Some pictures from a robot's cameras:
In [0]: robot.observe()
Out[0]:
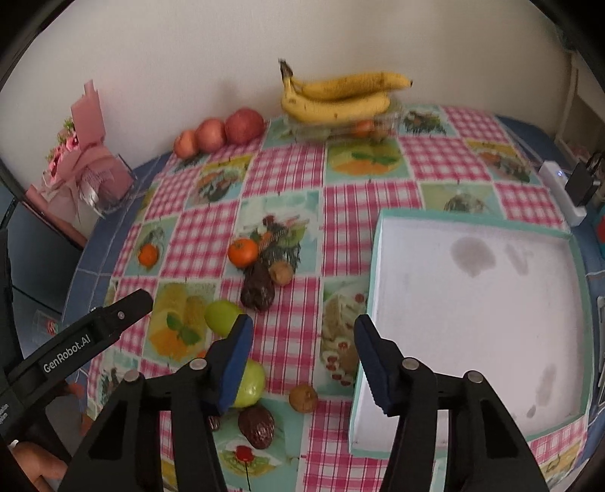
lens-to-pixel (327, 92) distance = 29.6 cm.
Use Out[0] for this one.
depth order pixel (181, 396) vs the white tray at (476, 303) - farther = The white tray at (476, 303).
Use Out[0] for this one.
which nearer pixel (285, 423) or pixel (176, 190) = Pixel (285, 423).
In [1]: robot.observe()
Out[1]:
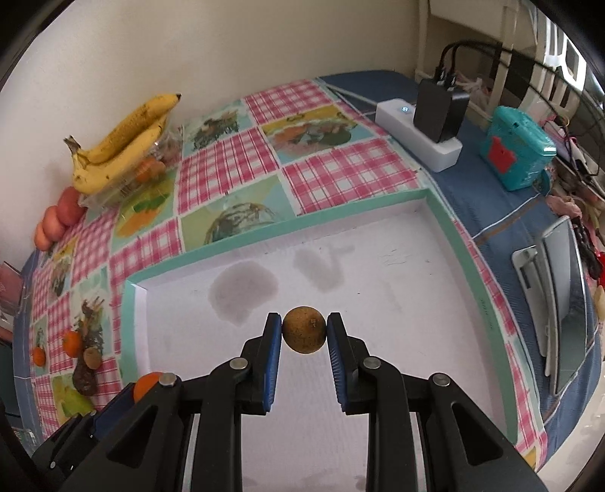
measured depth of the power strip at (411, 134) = 21.6 cm.
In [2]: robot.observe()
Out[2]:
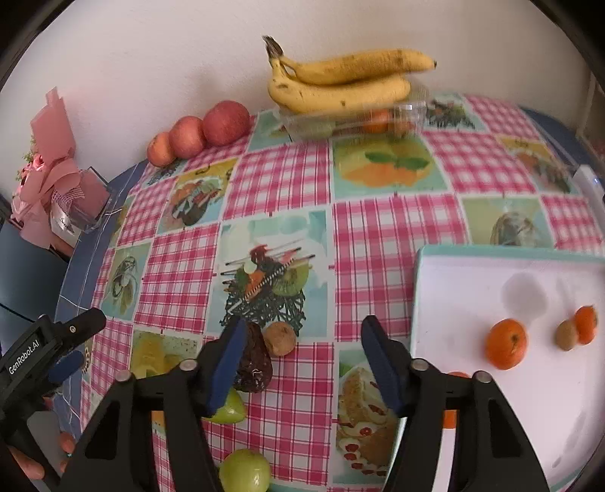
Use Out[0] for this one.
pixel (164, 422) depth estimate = 19.8 cm.
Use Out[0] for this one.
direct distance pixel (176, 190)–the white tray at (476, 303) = 51.7 cm.
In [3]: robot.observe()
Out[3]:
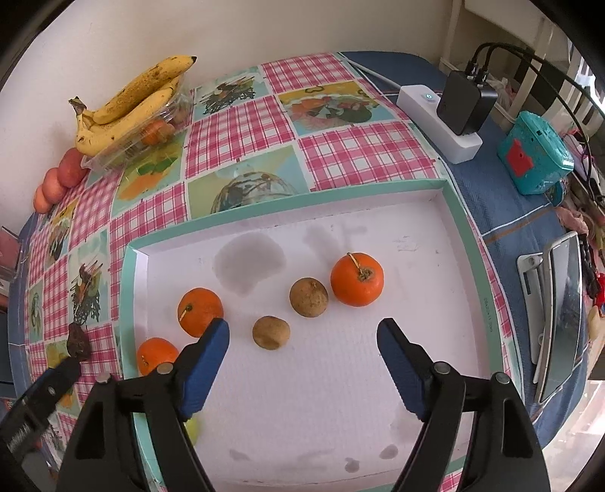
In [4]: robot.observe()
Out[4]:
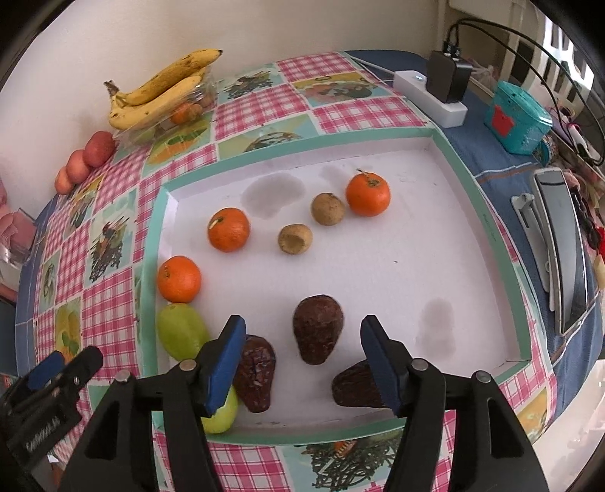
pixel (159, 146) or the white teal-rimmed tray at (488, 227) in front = The white teal-rimmed tray at (488, 227).
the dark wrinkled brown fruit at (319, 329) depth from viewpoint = 13.1 cm.
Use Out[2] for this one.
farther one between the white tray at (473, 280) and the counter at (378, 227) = The counter.
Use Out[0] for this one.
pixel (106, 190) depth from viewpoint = 42.5 cm.
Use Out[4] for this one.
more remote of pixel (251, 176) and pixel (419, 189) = Pixel (251, 176).
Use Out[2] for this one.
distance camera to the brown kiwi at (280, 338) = 16.2 cm.
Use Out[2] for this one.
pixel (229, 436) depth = 15.2 cm.
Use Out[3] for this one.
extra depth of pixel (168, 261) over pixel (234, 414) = 4.5 cm.
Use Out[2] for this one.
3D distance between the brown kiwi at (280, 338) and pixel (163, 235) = 23.0 cm.
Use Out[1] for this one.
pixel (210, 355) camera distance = 16.8 cm.
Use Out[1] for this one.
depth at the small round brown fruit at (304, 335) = 12.1 cm.
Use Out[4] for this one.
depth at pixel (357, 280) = 16.9 cm.
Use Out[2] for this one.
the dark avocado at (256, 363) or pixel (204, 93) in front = The dark avocado at (256, 363).
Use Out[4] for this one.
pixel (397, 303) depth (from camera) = 15.8 cm.
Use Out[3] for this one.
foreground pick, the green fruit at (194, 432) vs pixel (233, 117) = The green fruit at (194, 432).
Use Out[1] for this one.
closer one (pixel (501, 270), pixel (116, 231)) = Pixel (501, 270).
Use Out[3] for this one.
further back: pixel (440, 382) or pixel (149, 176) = Pixel (149, 176).
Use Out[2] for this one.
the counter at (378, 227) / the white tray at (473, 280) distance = 9.6 cm.
